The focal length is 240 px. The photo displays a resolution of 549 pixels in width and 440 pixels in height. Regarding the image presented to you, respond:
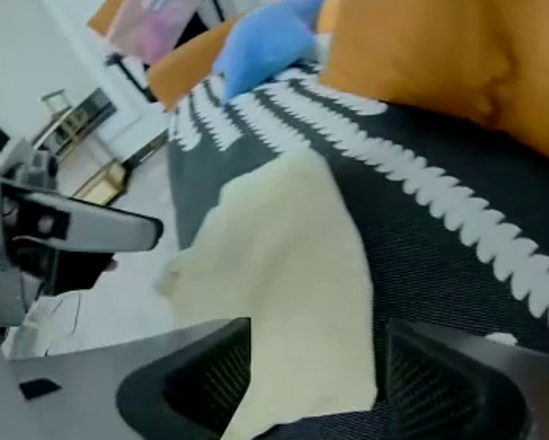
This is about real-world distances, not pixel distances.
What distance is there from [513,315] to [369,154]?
0.684ft

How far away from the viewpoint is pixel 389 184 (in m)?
0.208

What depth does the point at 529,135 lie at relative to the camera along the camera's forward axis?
0.136m

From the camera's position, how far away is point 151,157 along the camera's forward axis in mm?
1606

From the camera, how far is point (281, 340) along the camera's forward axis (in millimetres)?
162

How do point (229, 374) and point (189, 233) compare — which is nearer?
point (229, 374)

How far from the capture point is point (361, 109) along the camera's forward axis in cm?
30.7

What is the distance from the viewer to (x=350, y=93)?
335 mm

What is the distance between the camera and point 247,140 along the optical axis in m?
0.376

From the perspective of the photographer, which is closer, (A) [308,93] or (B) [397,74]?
(B) [397,74]

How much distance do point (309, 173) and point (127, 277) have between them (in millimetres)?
1042

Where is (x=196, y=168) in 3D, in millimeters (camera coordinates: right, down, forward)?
(-138, -88, 410)

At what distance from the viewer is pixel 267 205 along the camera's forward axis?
238 millimetres

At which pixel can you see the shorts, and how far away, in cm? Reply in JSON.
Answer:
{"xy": [281, 261], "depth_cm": 19.7}

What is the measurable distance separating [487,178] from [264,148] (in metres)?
0.286

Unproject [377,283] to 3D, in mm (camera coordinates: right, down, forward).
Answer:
(74, 48, 160)

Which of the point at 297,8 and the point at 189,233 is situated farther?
the point at 297,8

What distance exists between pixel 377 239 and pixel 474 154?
14.0 centimetres
